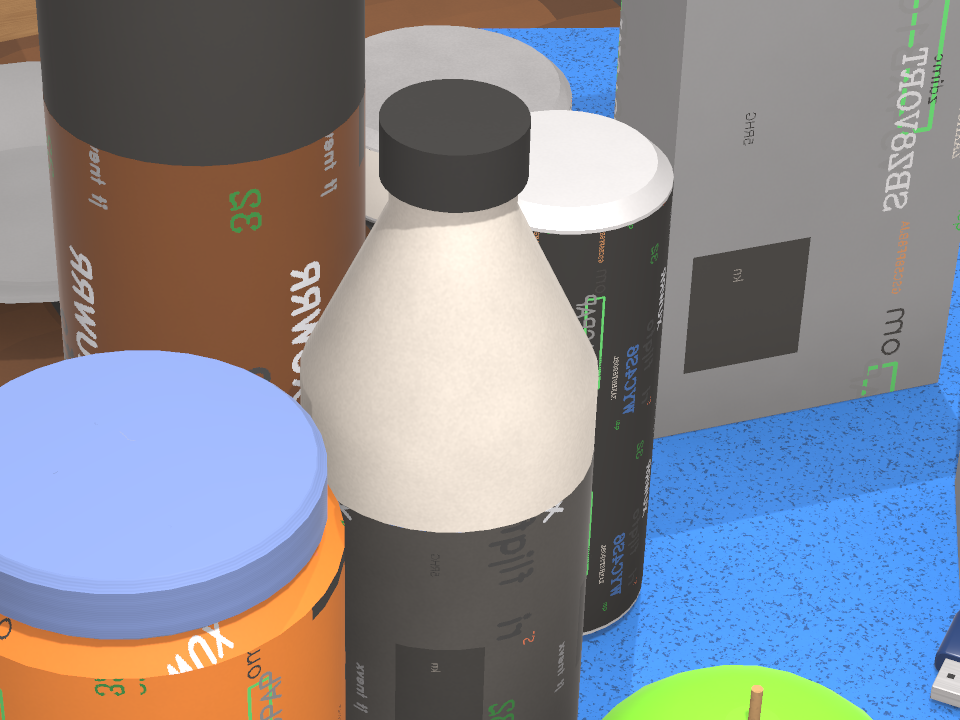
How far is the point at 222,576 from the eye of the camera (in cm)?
49.5

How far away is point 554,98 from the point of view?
2.806 feet

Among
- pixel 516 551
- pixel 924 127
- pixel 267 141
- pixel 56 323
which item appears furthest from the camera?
pixel 56 323

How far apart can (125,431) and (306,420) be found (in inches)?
1.42

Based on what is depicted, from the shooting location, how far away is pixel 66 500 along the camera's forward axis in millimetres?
509

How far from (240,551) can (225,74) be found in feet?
0.43

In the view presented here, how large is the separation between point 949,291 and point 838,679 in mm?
142

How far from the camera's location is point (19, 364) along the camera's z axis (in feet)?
2.59

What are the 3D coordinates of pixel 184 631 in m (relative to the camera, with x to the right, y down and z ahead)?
(-0.056, 0.051, 0.498)

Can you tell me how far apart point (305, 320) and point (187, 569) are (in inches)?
5.79

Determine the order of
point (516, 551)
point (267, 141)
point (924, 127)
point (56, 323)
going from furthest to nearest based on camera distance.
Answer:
point (56, 323)
point (924, 127)
point (267, 141)
point (516, 551)

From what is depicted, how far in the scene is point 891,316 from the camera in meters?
0.77

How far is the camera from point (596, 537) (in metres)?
0.67

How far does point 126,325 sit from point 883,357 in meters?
0.25

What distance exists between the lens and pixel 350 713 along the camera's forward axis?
1.902 ft

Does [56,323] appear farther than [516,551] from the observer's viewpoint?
Yes

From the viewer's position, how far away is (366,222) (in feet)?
2.81

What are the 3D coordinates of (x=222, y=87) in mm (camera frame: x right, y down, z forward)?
(-57, -60, 585)

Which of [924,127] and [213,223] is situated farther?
[924,127]

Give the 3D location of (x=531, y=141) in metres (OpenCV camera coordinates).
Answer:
(0.012, -0.053, 0.639)

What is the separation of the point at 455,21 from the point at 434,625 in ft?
1.49

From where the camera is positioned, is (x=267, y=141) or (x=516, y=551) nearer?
(x=516, y=551)

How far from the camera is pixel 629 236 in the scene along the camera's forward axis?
2.036 ft
